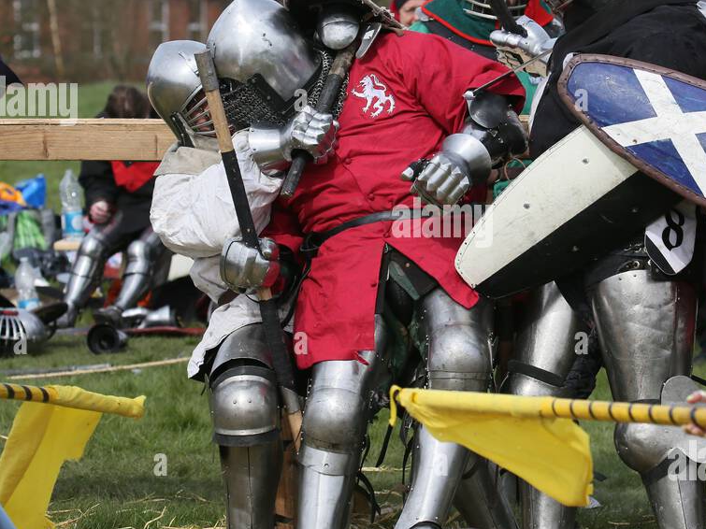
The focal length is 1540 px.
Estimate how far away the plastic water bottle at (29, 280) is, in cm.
1074.2
